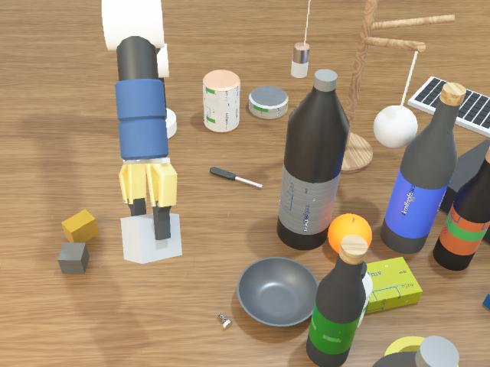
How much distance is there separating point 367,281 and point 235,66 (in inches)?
28.90

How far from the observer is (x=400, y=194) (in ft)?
2.709

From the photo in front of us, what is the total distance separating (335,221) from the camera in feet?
2.842

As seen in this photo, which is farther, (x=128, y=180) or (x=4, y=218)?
(x=4, y=218)

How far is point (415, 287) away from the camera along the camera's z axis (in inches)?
31.73

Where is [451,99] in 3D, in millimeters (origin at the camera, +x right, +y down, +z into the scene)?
(272, -112, 706)

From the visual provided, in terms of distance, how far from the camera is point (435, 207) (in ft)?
2.695

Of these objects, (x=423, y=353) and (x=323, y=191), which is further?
(x=323, y=191)

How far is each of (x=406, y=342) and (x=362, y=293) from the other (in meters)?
0.156

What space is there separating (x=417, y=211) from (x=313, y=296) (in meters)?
0.207

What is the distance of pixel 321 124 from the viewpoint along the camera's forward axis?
724 mm

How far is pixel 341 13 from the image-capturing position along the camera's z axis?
1522 mm

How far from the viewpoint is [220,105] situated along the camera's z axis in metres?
1.061

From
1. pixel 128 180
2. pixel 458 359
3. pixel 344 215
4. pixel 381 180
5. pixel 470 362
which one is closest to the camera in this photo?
pixel 458 359

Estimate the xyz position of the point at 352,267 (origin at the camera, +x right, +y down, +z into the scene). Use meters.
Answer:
(0.122, 0.095, 0.607)

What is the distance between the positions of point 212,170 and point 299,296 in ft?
1.021

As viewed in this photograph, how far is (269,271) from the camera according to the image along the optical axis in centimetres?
83.8
